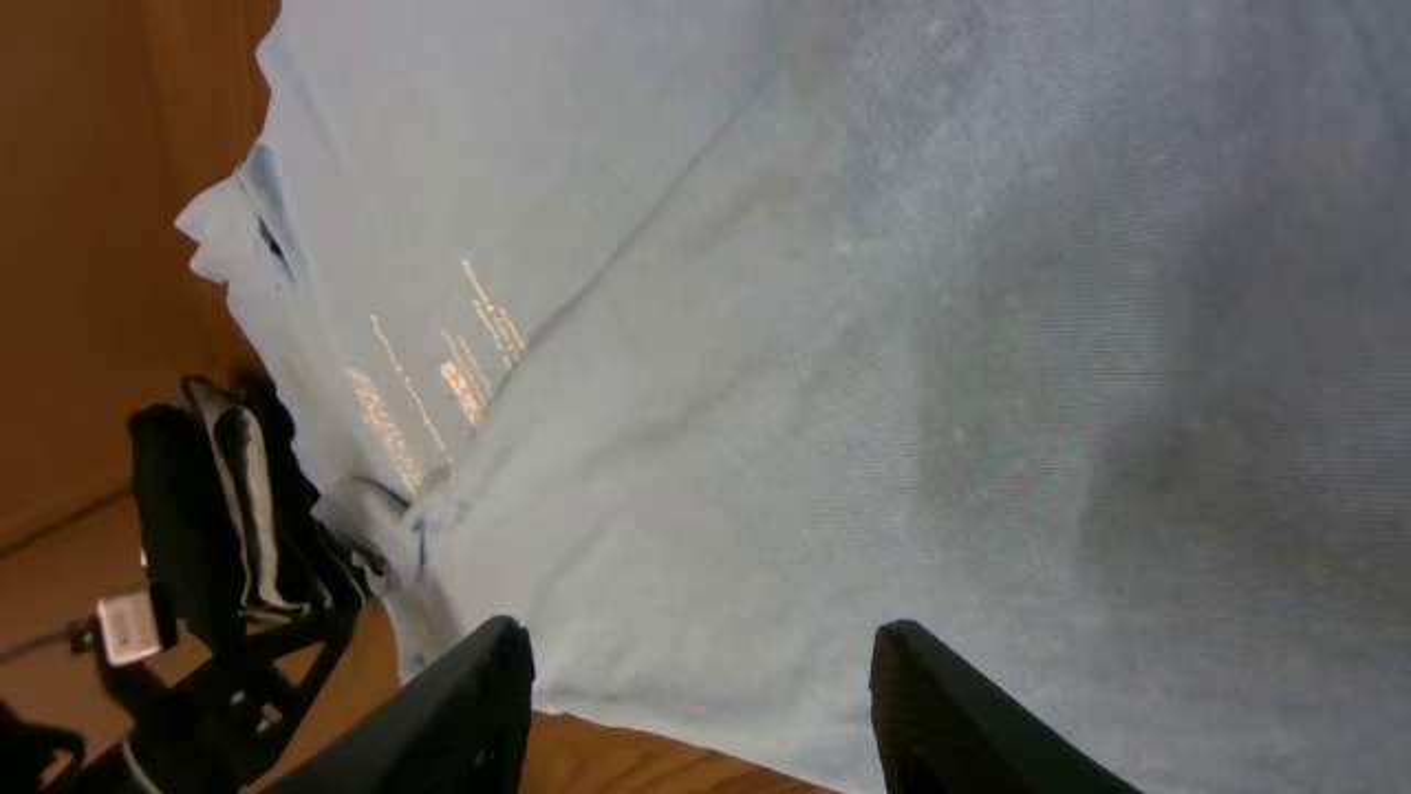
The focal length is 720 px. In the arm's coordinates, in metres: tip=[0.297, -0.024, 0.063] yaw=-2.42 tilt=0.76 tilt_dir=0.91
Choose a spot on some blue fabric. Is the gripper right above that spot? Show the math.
Blue fabric: at (927, 329)
Spot straight below the gripper: (958, 425)
Error right in the image: about -0.010 m
Error up in the image: about 0.018 m
Image right, in the arm's axes = (cos(yaw), sin(yaw)) = (cos(-2.42), sin(-2.42)) = (-0.751, -0.661)
Image up, in the arm's axes = (-sin(yaw), cos(yaw)) = (0.661, -0.751)
Move = error right * image right + error up * image up = -0.010 * (-0.751, -0.661) + 0.018 * (0.661, -0.751) = (0.019, -0.007) m
Target = tip + move = (0.297, -0.024) + (0.019, -0.007) = (0.316, -0.031) m
Distance to move = sqrt(0.019^2 + (-0.007)^2) = 0.02025 m
Lined up (within 0.02 m)? 0.02025 >= 0.02, so no
